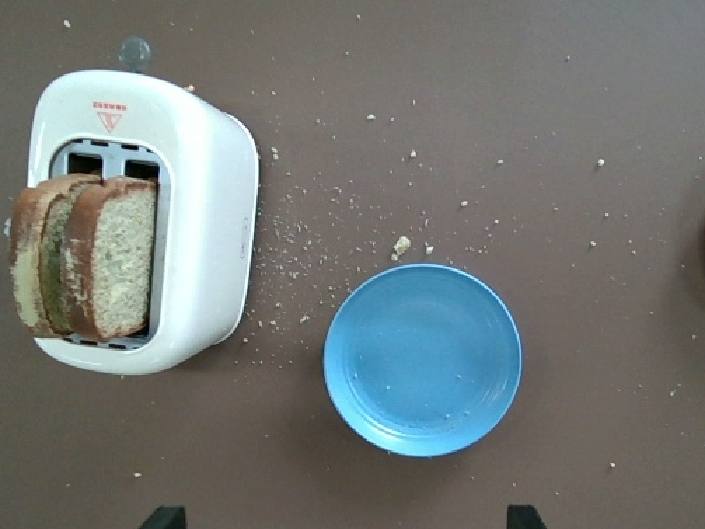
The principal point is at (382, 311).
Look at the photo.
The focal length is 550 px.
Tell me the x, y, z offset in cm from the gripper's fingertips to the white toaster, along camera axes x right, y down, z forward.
[-16.7, -19.4, 21.5]
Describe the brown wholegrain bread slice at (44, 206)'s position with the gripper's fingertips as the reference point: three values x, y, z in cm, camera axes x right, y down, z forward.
[-19.7, -12.6, 16.5]
